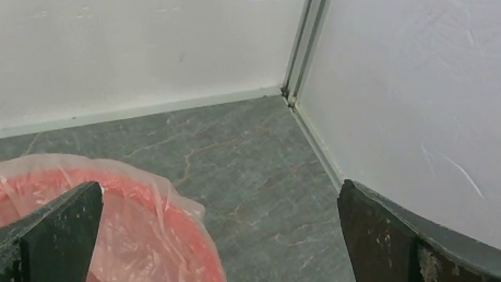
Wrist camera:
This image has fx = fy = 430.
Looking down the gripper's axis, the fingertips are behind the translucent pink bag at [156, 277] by 63 millimeters.
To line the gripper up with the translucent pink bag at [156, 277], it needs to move 55 millimeters to the left.
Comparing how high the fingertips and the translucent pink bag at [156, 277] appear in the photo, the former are higher.
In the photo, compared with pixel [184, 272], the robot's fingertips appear higher.
